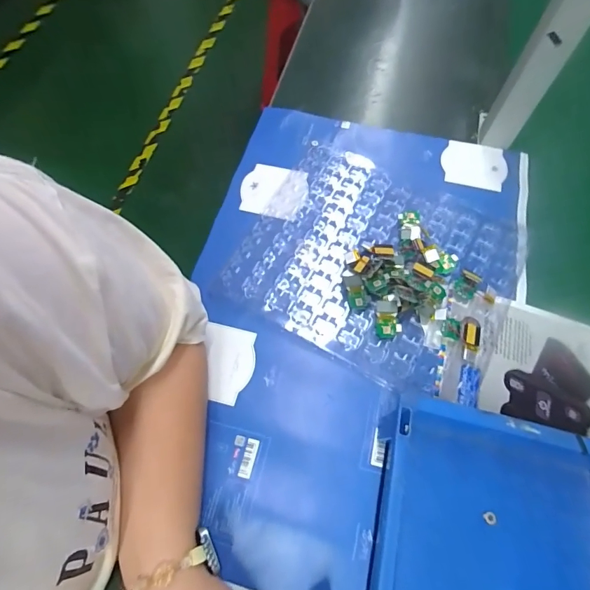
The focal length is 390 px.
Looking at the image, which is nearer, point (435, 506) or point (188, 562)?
point (188, 562)

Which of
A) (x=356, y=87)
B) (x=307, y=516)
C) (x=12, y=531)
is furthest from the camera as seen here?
(x=356, y=87)

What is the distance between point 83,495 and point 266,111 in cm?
51.6

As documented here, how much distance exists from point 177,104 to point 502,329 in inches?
68.67

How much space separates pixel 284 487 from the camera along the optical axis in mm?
357

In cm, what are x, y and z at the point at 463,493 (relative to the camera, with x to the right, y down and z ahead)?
(15.9, 18.7, 37.1)

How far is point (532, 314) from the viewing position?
0.432 metres

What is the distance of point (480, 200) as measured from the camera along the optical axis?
494 mm

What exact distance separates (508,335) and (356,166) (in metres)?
0.271

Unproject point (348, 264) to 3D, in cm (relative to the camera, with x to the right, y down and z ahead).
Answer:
(6.0, -3.4, 43.8)

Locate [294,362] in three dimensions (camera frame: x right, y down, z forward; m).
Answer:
(0.000, 0.070, 0.405)

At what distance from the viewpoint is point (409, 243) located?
446 millimetres

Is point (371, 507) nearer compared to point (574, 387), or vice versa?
point (371, 507)

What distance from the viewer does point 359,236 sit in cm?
46.7

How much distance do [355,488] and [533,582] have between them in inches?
6.57

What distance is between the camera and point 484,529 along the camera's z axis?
14.19 inches

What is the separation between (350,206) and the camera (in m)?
0.485

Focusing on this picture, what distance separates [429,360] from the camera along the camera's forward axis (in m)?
0.404

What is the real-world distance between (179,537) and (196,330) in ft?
0.525

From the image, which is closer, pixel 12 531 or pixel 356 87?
pixel 12 531

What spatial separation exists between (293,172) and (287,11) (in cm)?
103.3

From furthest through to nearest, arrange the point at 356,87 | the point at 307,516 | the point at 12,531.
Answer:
1. the point at 356,87
2. the point at 307,516
3. the point at 12,531

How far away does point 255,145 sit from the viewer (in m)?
0.537
